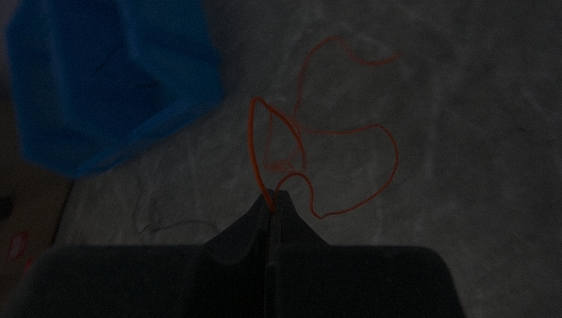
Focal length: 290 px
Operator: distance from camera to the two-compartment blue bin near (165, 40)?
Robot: About 28.0 cm.
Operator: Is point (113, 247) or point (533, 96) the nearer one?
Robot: Point (113, 247).
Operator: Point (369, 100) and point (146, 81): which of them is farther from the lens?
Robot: Point (146, 81).
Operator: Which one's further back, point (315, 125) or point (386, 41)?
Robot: Point (315, 125).
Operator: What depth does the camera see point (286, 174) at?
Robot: About 30.0 cm.
